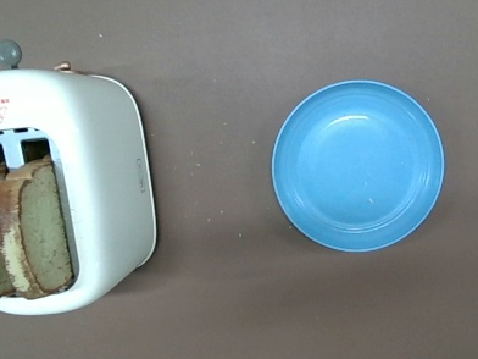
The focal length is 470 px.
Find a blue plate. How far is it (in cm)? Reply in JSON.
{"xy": [357, 156], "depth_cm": 56.1}
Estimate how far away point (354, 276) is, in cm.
59.1
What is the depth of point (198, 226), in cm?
58.3
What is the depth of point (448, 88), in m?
0.554
